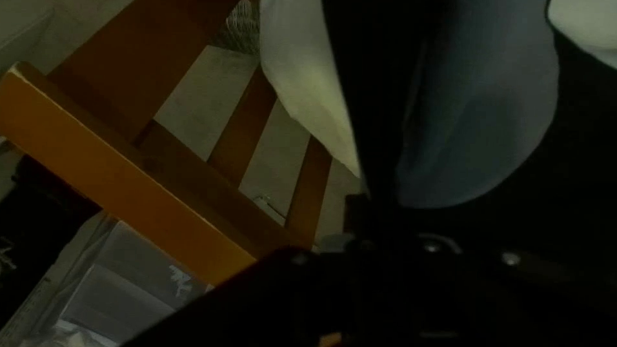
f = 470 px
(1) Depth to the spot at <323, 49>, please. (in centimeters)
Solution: 41.8 cm or so.
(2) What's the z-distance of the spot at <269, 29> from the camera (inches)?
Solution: Somewhere near 17.6 in.
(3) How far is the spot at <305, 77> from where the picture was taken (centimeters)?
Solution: It's 44.0 cm away.
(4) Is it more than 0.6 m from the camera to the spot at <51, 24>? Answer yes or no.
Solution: Yes.
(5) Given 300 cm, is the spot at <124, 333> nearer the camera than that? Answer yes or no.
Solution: Yes.
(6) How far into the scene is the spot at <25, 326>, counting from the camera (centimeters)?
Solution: I'd say 144.6 cm.
